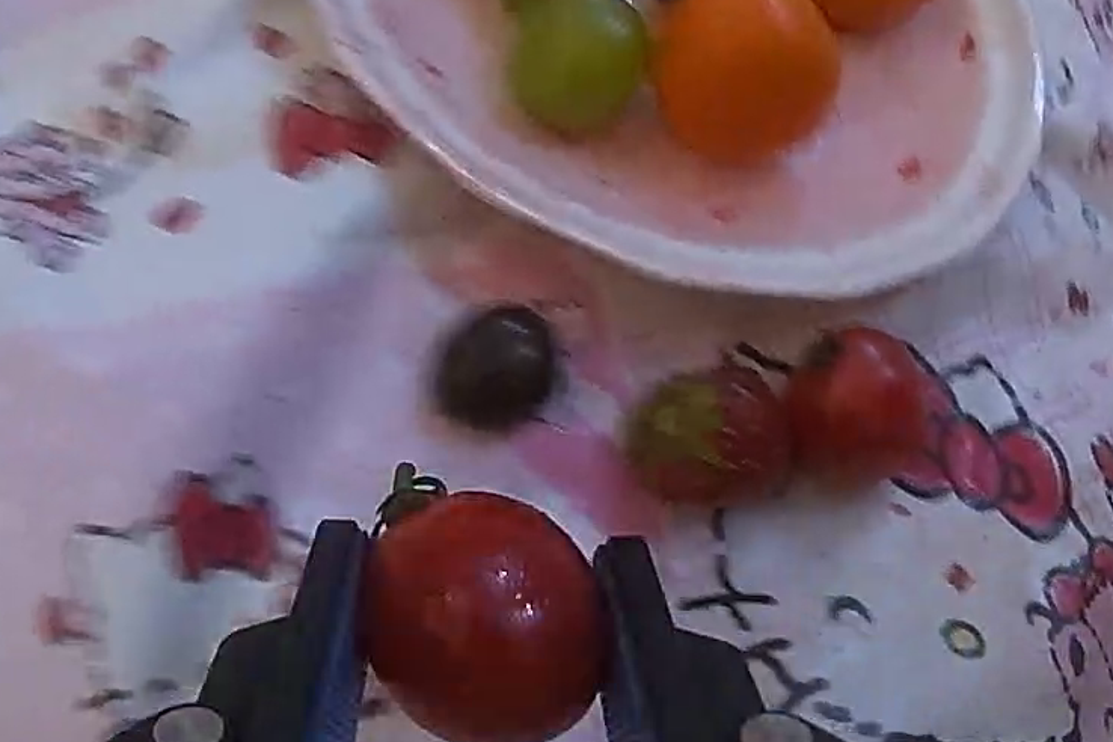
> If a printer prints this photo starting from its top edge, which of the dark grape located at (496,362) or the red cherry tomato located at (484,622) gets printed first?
The dark grape.
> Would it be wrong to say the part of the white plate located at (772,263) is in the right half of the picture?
No.
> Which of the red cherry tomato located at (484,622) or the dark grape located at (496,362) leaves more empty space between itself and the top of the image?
The red cherry tomato.
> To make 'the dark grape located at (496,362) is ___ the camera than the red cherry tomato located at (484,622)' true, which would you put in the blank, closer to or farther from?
Farther from.
